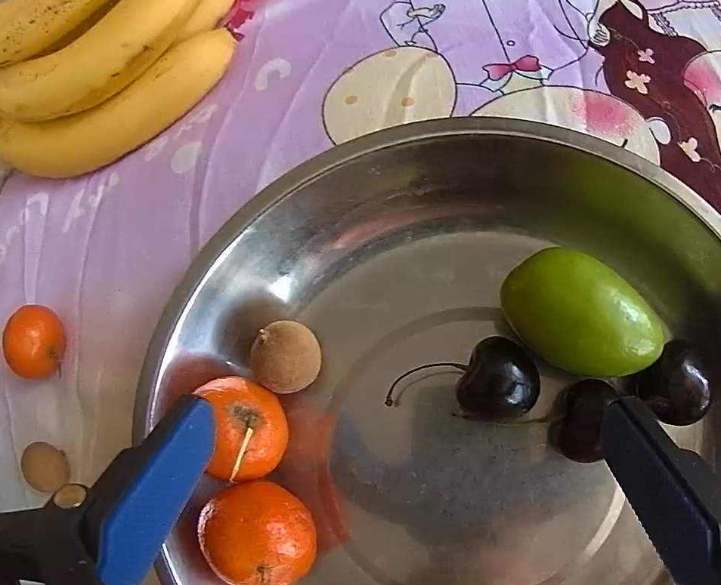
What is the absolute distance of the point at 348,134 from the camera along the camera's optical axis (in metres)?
0.184

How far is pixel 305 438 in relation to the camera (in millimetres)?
164

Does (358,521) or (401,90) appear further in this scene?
(401,90)

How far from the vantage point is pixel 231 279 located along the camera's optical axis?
0.526 ft

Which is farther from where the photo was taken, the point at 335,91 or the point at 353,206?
the point at 335,91

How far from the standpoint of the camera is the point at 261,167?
18.9 centimetres

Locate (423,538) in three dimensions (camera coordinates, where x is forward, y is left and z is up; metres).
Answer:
(0.146, -0.020, -0.087)

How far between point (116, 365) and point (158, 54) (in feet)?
0.501

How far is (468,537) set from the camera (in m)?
0.143

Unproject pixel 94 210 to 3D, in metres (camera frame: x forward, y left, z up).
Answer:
(0.216, 0.143, 0.041)

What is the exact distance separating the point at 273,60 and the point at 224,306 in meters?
0.135

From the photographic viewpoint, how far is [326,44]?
0.689ft

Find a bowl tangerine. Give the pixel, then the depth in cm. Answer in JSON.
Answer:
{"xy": [253, 429], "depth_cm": 14.1}

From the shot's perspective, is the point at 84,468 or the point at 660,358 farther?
the point at 84,468

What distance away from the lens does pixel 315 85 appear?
0.199 meters

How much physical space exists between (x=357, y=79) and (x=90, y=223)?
0.156 metres

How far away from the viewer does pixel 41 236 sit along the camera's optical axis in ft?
0.720

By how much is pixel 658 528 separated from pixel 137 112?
0.263 meters

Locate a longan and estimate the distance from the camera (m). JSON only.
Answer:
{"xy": [285, 357], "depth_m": 0.152}
